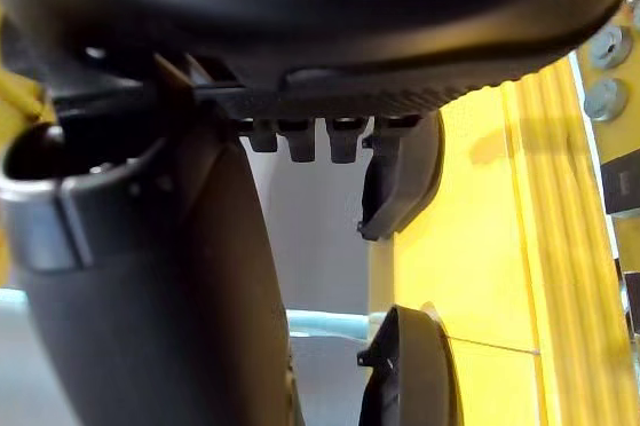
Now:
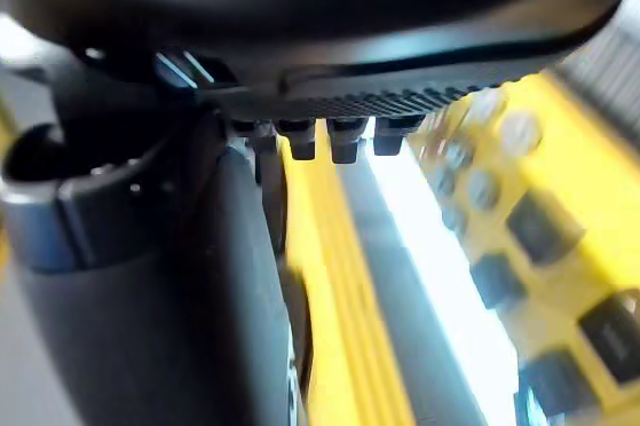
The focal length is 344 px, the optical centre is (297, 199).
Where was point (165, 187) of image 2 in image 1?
on the gripper
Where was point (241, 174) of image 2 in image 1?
on the gripper
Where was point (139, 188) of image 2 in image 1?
on the gripper
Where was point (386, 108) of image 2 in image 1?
on the gripper
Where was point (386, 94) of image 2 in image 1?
on the gripper
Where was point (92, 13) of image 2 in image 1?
on the gripper
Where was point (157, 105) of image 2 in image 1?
on the gripper
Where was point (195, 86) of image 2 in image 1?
on the gripper
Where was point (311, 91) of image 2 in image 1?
on the gripper
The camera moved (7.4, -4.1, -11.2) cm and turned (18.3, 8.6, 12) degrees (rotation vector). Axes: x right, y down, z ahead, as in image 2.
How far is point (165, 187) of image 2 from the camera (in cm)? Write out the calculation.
Same point in image 1: it moves with the camera, so can't triangulate
Depth by eye ≈ 5.0 cm
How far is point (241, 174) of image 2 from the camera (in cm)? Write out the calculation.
Same point in image 1: it moves with the camera, so can't triangulate
Depth by eye ≈ 7.1 cm
